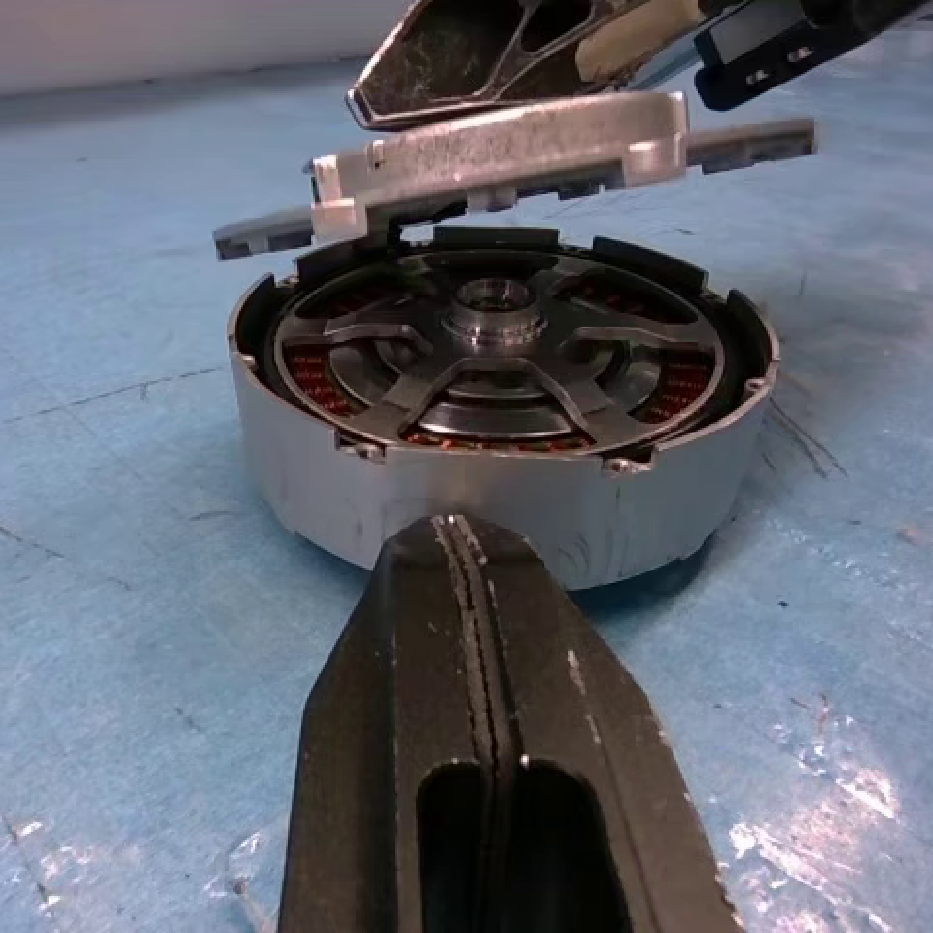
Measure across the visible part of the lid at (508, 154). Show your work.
True size ~ 1.1 cm
Opposite edges: (500, 111), (517, 201)
Size in pixels = sqrt((517 - 500)**2 + (201 - 111)**2) = 92 px
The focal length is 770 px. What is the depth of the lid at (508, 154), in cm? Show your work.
Distance from the camera = focal length * true size / size in pixels = 770 * 1.1 / 92 = 9.2 cm
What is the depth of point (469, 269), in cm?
15.7
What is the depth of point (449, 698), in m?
0.066
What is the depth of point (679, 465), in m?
0.105
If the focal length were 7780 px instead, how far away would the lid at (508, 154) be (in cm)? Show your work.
Distance from the camera = focal length * true size / size in pixels = 7780 * 1.1 / 92 = 93.0 cm
